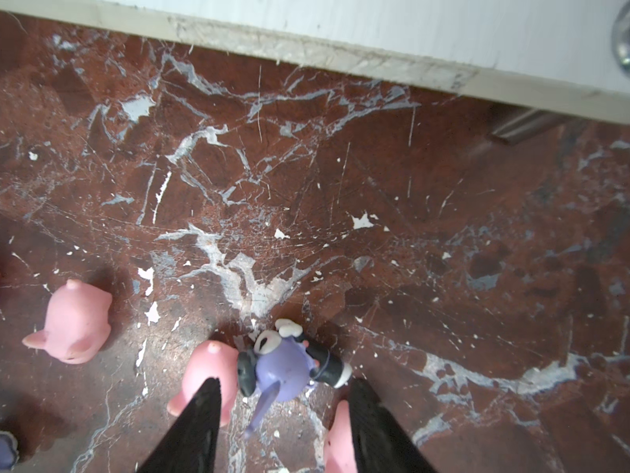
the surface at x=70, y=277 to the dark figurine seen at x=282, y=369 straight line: 5.9 in
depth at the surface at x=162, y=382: 6.3 in
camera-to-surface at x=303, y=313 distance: 6.4 in
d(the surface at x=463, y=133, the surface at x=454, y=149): 0.4 in
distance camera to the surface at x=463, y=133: 6.6 in
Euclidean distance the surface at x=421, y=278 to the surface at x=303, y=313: 2.9 in
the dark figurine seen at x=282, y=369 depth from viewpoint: 5.0 in
